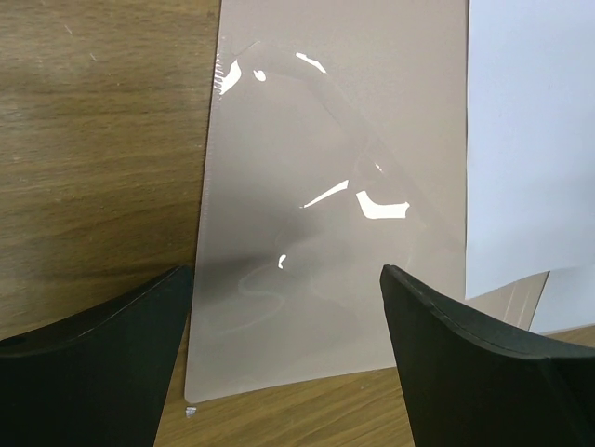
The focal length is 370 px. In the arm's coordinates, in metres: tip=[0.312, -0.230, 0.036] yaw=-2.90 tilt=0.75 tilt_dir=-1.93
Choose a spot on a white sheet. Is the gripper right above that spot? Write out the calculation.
White sheet: pixel (532, 53)
Where the gripper would land: (263, 257)
Offset right in the picture ≈ 0.168 m
Offset up in the picture ≈ 0.099 m
Picture right, in the arm's axes = (cos(yaw), sin(yaw)) = (cos(-2.90), sin(-2.90)) = (-0.971, -0.239)
Picture up, in the arm's axes = (-sin(yaw), cos(yaw)) = (0.239, -0.971)
Move = offset right · picture right + offset up · picture up = 0.168 · (-0.971, -0.239) + 0.099 · (0.239, -0.971) = (-0.139, -0.136) m
New position = tip + move = (0.312, -0.230) + (-0.139, -0.136) = (0.173, -0.366) m
Distance to move = √((-0.139)² + (-0.136)²) = 0.194 m
Lined up (within 0.02 m)? 0.194 ≥ 0.02, so no
